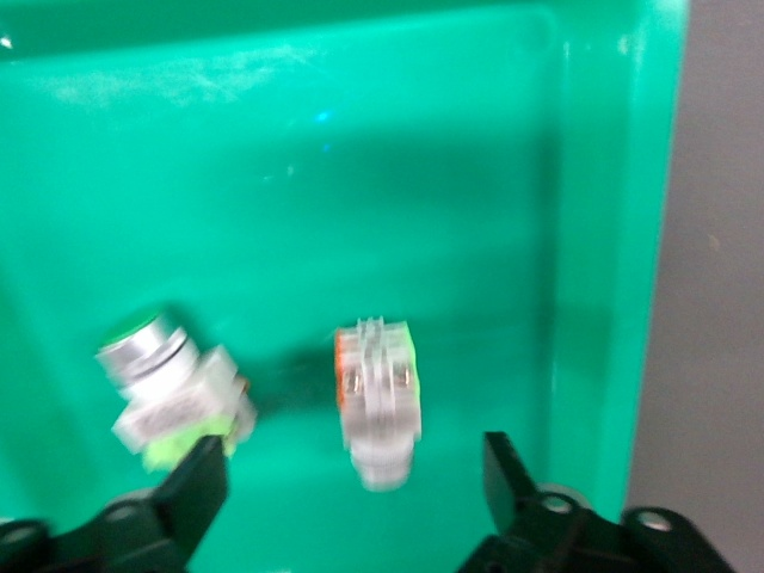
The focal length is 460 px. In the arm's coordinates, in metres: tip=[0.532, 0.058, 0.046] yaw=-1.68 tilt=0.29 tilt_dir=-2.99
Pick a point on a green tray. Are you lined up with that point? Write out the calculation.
Green tray: pixel (282, 172)
Going straight down, the gripper lands at: (355, 433)
Error right in the image ≈ -0.022 m
Error up in the image ≈ 0.097 m
Image right, in the arm's axes = (cos(yaw), sin(yaw)) = (cos(-1.68), sin(-1.68)) = (-0.109, -0.994)
Image up, in the arm's axes = (-sin(yaw), cos(yaw)) = (0.994, -0.109)
Move = error right · image right + error up · image up = -0.022 · (-0.109, -0.994) + 0.097 · (0.994, -0.109) = (0.099, 0.011) m
Target = tip + move = (0.532, 0.058) + (0.099, 0.011) = (0.631, 0.069) m
Distance to move = √(0.099² + 0.011²) = 0.100 m
Lined up (within 0.02 m)? 0.100 ≥ 0.02, so no
